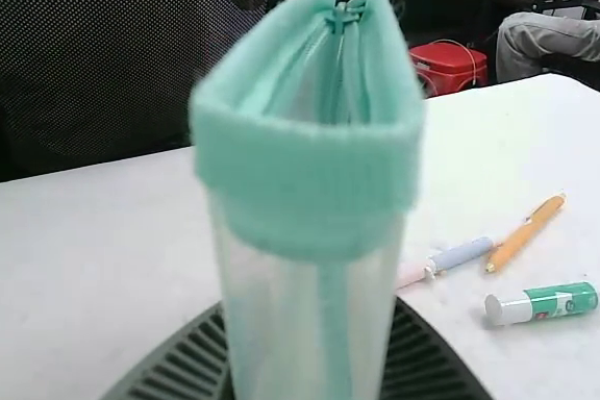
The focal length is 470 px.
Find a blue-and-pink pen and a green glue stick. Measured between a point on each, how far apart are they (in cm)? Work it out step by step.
Blue-and-pink pen: pixel (448, 260), depth ~ 34.9 cm
Green glue stick: pixel (547, 304), depth ~ 30.4 cm
Difference in the image plane ~ 5.3 cm
Depth difference = 34.9 - 30.4 = 4.5 cm
Straight-line distance = sqrt(difference in the image plane**2 + depth difference**2) = sqrt(5.3**2 + 4.5**2) = 7.0 cm
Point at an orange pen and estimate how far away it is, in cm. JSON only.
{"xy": [526, 233], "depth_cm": 37.8}
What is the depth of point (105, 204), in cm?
41.2
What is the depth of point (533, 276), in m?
0.343
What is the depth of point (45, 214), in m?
0.398
